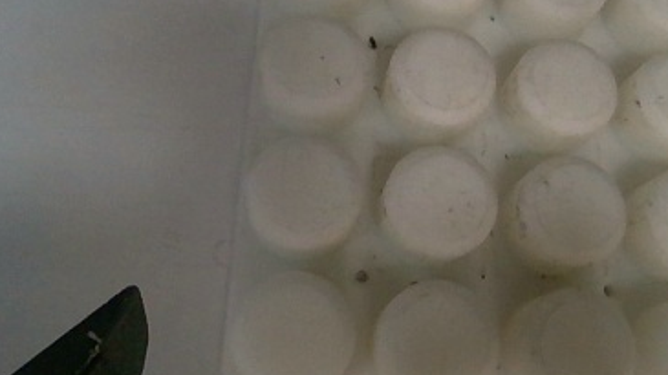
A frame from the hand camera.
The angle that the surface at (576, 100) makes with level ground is 3°.
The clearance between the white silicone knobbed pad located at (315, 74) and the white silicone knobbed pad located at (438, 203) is 1.8 cm.
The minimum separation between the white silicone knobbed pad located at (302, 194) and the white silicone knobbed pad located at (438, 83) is 1.8 cm.
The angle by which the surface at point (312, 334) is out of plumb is 82°.
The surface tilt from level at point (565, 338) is 3°.
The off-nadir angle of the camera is 18°.
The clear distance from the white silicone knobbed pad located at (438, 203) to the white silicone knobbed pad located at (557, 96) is 1.9 cm.
